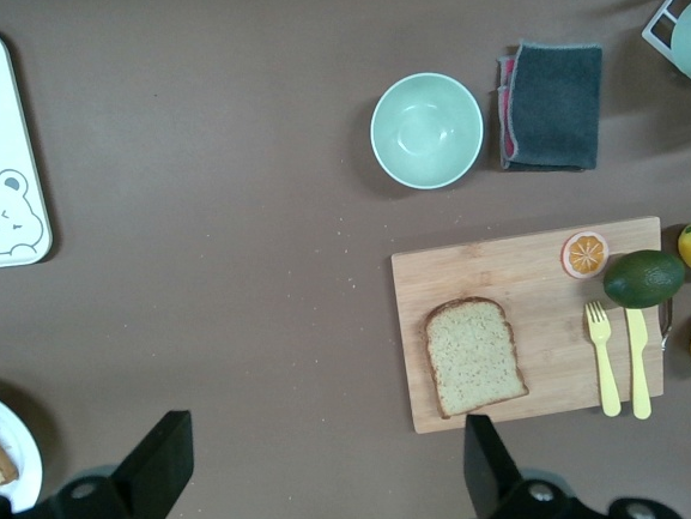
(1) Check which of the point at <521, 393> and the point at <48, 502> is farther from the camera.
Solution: the point at <521, 393>
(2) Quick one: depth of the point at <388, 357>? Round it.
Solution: 59 cm or so.
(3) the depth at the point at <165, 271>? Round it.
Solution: The camera is 57 cm from the point at <165, 271>.
